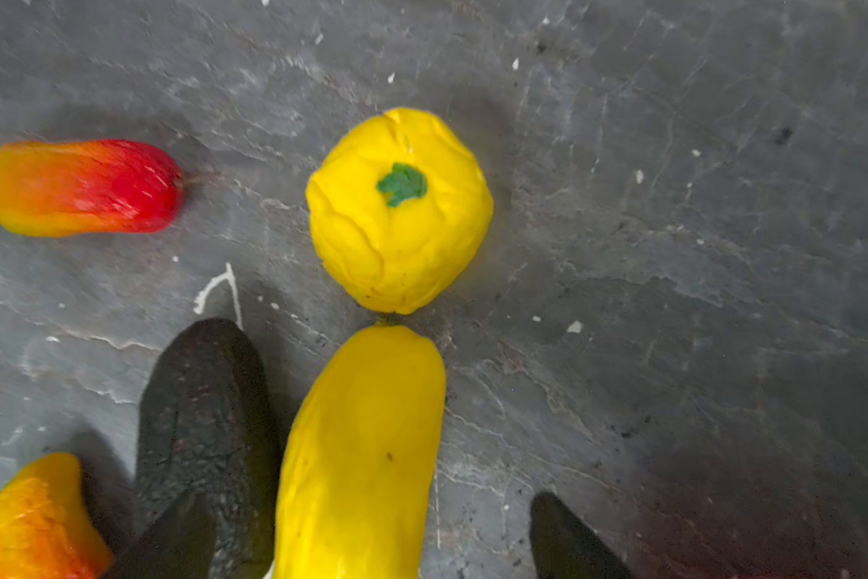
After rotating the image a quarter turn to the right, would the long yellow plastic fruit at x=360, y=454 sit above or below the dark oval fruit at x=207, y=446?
below
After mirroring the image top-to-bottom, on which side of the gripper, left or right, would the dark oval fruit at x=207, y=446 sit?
left
